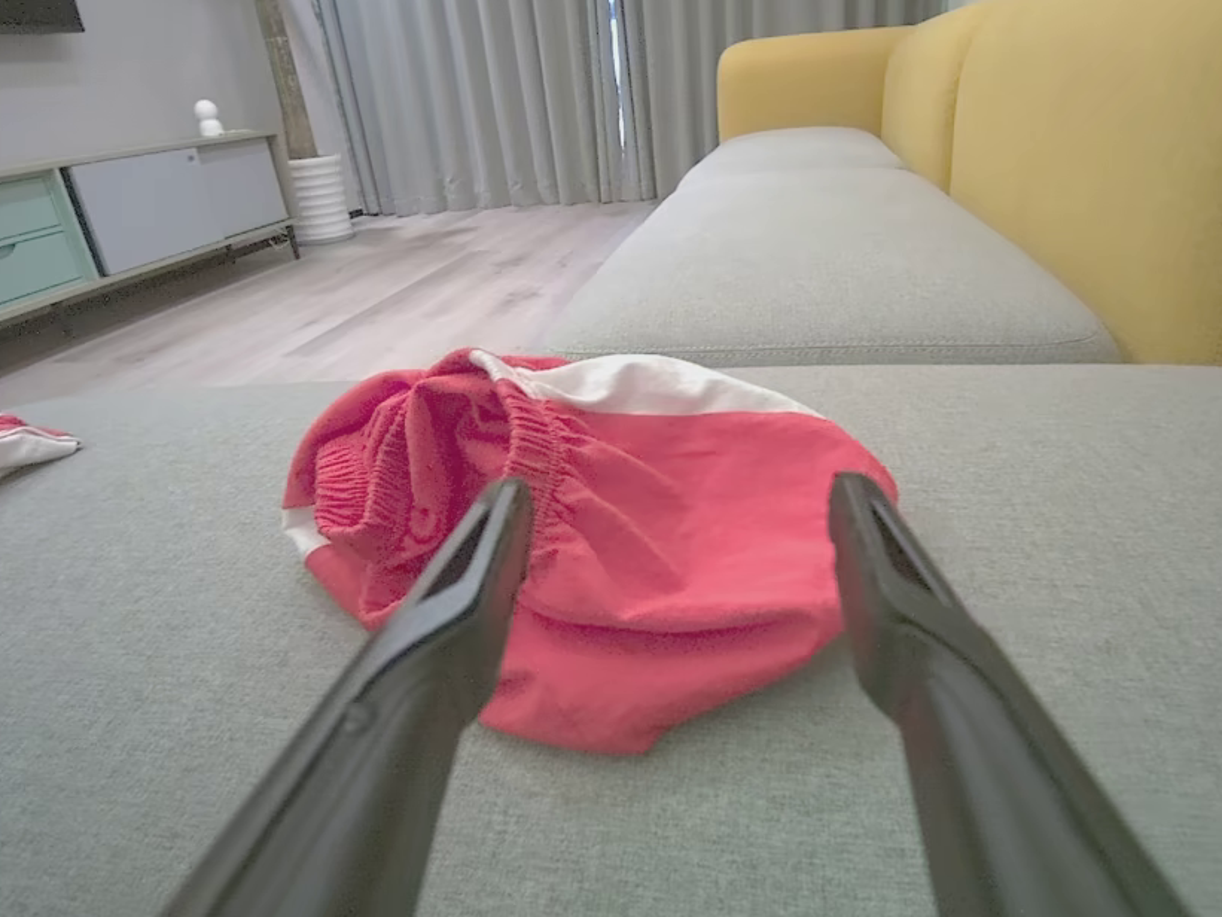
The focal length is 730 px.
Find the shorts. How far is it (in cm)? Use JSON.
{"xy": [640, 502], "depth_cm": 25.1}
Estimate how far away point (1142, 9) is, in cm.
68.1
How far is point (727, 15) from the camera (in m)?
3.33
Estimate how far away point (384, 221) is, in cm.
371.1
